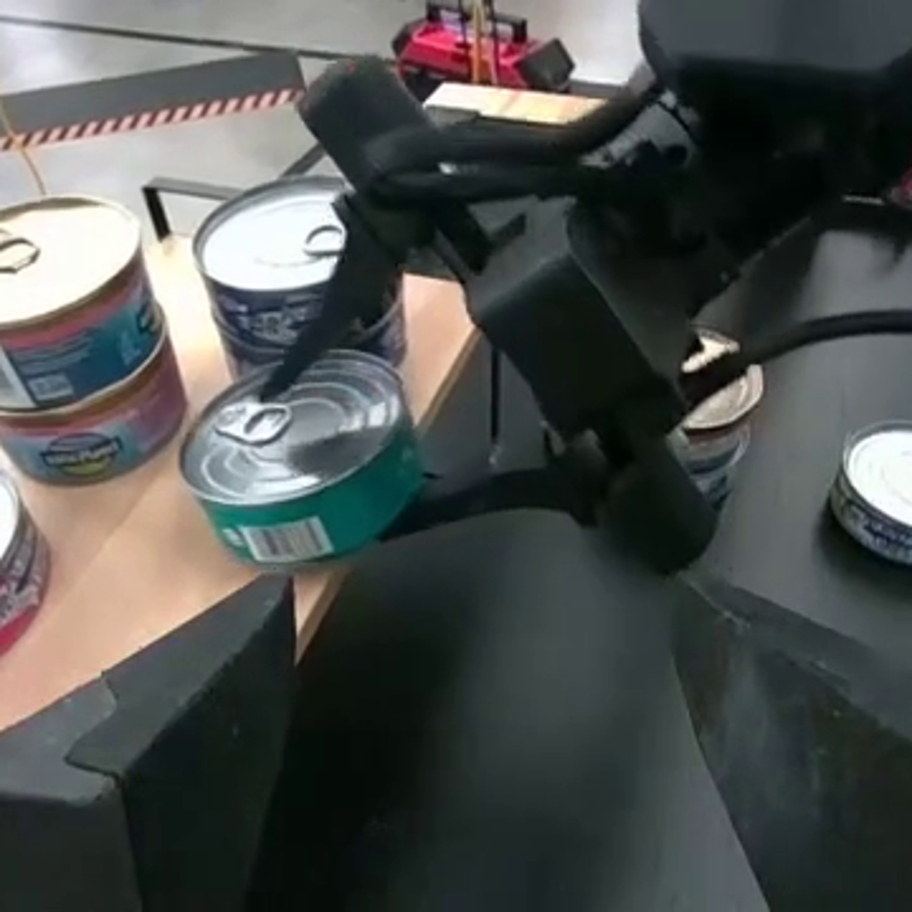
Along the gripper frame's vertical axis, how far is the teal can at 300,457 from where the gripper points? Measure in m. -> 0.041m down.
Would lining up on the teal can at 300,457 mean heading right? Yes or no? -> No.
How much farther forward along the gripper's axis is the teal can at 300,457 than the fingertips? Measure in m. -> 0.174m.
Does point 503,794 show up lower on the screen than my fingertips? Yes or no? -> Yes.
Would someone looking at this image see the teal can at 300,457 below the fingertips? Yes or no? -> No.
